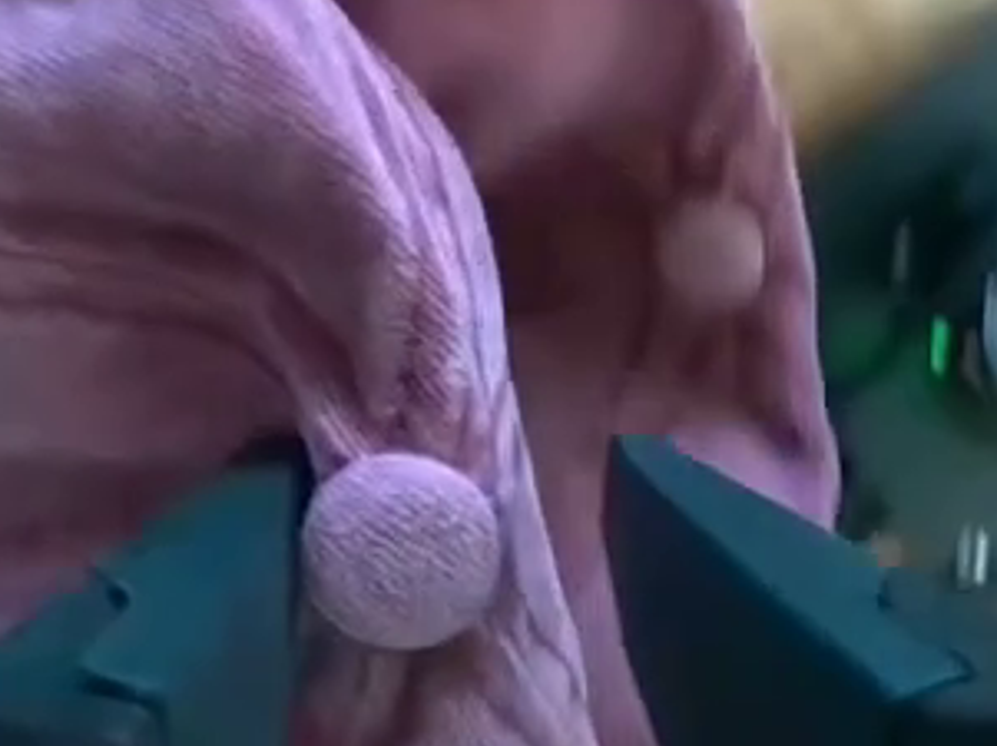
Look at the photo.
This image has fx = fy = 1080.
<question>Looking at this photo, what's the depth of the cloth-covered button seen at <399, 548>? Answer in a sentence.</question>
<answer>Its depth is about 89mm.</answer>
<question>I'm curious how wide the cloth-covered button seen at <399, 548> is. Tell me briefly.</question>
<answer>Just about 16mm.</answer>
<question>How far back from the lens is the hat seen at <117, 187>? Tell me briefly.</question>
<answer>Somewhere near 100mm.</answer>
